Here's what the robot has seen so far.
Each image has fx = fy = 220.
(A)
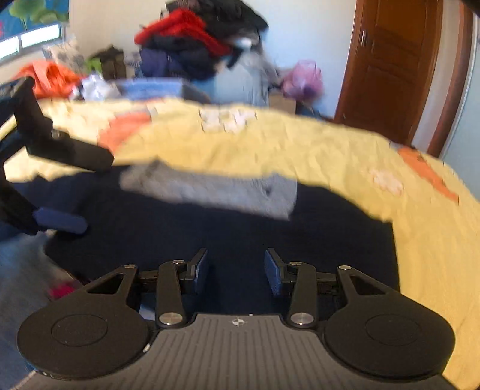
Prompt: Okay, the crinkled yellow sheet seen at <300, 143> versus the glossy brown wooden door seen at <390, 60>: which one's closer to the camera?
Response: crinkled yellow sheet

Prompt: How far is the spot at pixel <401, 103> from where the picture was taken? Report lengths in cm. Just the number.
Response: 155.2

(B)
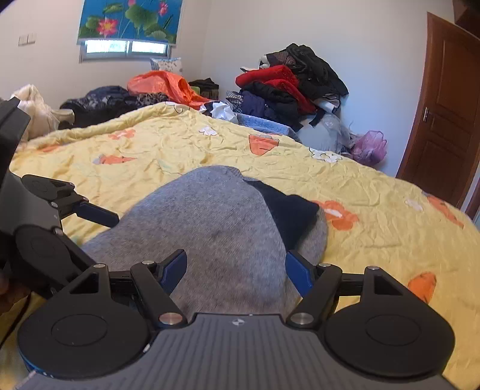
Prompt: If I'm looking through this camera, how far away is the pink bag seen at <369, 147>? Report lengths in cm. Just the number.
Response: 167.5

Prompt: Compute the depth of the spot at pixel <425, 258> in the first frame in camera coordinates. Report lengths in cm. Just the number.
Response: 20.2

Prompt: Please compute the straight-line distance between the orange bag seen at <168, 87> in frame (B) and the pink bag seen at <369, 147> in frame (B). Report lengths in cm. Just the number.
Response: 166.0

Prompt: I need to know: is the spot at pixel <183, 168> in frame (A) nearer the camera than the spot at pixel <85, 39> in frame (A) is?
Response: yep

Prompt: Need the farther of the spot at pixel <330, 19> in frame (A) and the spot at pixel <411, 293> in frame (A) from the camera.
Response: spot at pixel <330, 19> in frame (A)

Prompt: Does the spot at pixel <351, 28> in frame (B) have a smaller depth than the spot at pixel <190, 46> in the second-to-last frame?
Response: nope

